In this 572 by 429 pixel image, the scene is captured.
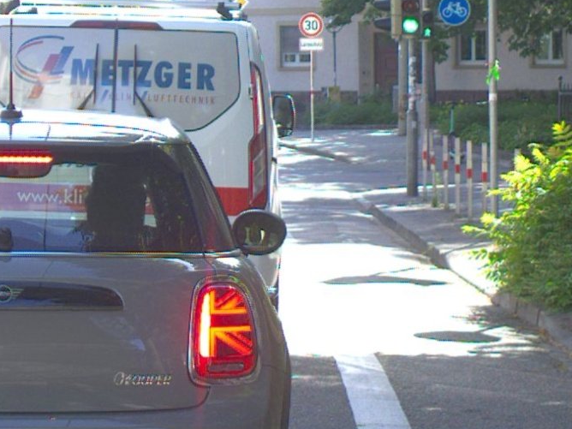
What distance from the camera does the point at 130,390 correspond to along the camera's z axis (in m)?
8.31

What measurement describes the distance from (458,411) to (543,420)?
48 cm

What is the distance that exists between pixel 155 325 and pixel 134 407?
240 millimetres

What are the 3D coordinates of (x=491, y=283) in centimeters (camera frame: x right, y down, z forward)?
(175, 58, 2516)

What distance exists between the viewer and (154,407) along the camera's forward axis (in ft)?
27.3

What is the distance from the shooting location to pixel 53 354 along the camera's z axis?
8363mm

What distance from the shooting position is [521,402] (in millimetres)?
15077

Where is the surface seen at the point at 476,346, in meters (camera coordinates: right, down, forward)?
(1.18, 0.81, 18.38)

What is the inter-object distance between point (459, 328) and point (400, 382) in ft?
13.0

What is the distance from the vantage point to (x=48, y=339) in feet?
27.3

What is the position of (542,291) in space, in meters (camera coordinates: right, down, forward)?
(1.84, 0.55, 21.27)

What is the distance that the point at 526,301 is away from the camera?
2241 centimetres

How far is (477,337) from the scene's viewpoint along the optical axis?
19030mm

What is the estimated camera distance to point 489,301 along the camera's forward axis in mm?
23102

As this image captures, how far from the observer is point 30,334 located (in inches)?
329
